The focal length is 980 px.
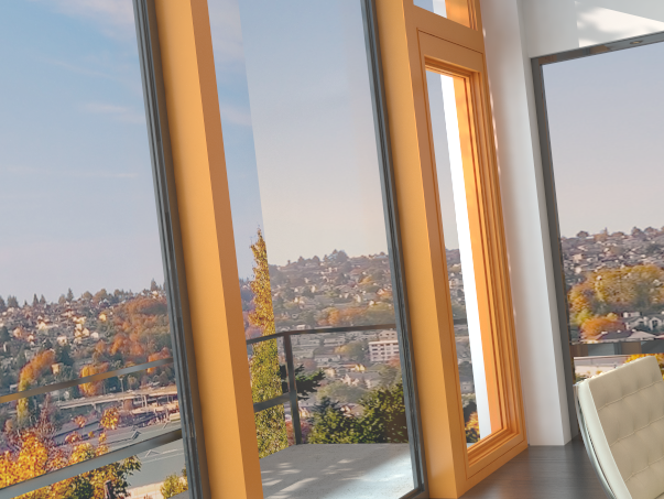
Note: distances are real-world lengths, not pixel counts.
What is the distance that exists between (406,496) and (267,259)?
5.71 ft

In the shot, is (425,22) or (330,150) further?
(425,22)

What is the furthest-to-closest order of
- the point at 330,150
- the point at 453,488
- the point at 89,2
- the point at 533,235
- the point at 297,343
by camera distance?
the point at 533,235 > the point at 453,488 > the point at 330,150 > the point at 297,343 > the point at 89,2

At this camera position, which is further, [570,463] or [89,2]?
[570,463]

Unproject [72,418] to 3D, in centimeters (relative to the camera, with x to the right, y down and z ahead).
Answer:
(-85, 55, 320)

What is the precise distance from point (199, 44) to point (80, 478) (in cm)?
163

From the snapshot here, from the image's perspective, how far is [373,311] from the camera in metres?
5.13

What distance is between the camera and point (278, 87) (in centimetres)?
452

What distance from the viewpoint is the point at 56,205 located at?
3.24m

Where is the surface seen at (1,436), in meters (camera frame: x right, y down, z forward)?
(-0.99, 0.56, 2.94)

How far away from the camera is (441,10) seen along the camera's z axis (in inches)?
242

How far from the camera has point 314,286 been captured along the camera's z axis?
4625 mm

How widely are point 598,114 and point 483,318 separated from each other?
1.54 metres

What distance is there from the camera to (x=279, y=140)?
4486mm

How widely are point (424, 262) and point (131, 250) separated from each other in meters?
2.22

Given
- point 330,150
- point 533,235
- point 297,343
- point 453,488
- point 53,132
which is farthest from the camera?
point 533,235

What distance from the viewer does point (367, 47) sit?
5377 millimetres

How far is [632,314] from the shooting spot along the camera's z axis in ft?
20.8

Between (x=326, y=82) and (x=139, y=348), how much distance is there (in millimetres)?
1973

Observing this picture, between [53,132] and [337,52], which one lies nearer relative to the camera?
[53,132]

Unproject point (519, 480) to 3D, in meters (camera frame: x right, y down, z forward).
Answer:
(1.08, 1.33, 5.59)

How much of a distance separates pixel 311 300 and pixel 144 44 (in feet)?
4.83

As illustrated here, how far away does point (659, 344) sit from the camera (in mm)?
6230
